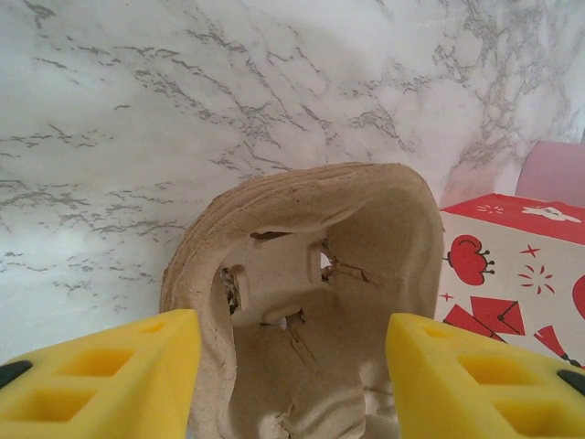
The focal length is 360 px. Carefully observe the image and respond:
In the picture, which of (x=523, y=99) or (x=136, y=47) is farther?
(x=523, y=99)

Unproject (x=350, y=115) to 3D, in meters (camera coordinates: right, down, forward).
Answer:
(0.031, -0.053, 0.186)

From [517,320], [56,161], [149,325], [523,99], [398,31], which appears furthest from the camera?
[523,99]

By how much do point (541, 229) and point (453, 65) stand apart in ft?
0.406

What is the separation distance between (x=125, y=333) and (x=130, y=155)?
0.067 metres

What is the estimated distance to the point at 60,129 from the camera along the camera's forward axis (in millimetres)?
106

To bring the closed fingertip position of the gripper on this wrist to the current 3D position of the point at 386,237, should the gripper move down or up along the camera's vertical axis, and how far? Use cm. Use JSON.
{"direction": "up", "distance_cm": 2.1}

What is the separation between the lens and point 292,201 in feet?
0.340

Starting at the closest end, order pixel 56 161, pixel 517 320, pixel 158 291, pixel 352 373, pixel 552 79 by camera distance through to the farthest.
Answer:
pixel 56 161 → pixel 158 291 → pixel 352 373 → pixel 517 320 → pixel 552 79

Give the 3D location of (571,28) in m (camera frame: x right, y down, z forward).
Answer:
(0.295, -0.199, 0.374)

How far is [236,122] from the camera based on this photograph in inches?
5.67

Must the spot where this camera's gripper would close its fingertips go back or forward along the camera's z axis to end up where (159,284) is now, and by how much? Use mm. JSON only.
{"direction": "forward", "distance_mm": 44}

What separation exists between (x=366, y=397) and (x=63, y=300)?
0.432ft

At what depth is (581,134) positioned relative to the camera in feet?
1.657

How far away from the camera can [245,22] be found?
13.6cm

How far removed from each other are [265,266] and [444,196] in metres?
0.179

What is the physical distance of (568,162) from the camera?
35.6cm

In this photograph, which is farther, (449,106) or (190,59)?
(449,106)

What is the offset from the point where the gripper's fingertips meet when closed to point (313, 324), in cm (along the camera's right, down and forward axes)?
(1.0, 2.2, 7.9)

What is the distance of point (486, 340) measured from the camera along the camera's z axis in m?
0.074

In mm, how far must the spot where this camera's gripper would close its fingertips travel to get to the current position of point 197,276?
31

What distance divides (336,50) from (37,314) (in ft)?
0.530

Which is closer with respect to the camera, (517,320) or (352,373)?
(352,373)

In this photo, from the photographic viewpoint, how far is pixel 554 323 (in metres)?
0.229

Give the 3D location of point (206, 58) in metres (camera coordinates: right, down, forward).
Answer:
(-0.031, -0.058, 0.130)

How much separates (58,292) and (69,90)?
0.064 metres

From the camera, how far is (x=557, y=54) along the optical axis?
14.38 inches
